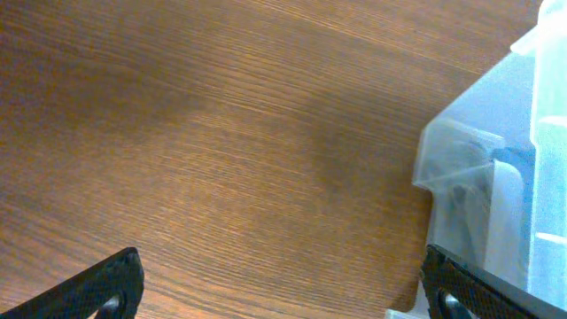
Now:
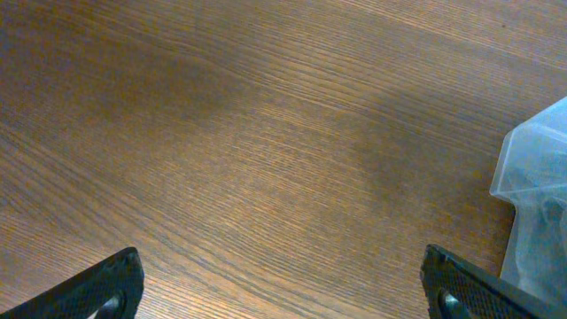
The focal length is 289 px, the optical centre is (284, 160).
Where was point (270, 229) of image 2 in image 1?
[208, 238]
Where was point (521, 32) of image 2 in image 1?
[429, 36]
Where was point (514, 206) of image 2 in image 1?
[431, 193]
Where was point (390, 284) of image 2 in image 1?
[328, 278]
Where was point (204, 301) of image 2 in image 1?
out of view
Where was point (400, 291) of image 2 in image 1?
[338, 284]
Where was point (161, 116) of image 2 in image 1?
[82, 129]
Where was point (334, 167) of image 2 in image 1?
[268, 171]
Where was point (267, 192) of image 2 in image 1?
[203, 201]
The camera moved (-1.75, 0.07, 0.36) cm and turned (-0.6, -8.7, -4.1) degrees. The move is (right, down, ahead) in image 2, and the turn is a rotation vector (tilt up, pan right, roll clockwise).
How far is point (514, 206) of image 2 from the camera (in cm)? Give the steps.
Match in image 1: (431, 193)
Lens distortion: small
Corrected for the turn = (431, 193) rotated by (0.6, 8.7, 4.1) degrees = (488, 206)
Parallax in x = 488 - 514 = -26 px
Pixels from centre = 488 - 284 = 204 px
Depth = (focal length * move right - pixels from centre * move ahead) / parallax = (289 * (-1.75) - 204 * 0.36) / (-26) = (-505.75 - 73.44) / (-26) = -579.19 / (-26) = 22.3 cm
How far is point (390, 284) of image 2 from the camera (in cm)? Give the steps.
Match in image 1: (328, 278)
Lens distortion: small
Corrected for the turn = (328, 278) rotated by (0.6, 8.7, 4.1) degrees = (365, 283)
Parallax in x = 365 - 390 = -25 px
Pixels from centre = 365 - 284 = 81 px
Depth = (focal length * move right - pixels from centre * move ahead) / parallax = (289 * (-1.75) - 81 * 0.36) / (-25) = (-505.75 - 29.16) / (-25) = -534.91 / (-25) = 21.4 cm
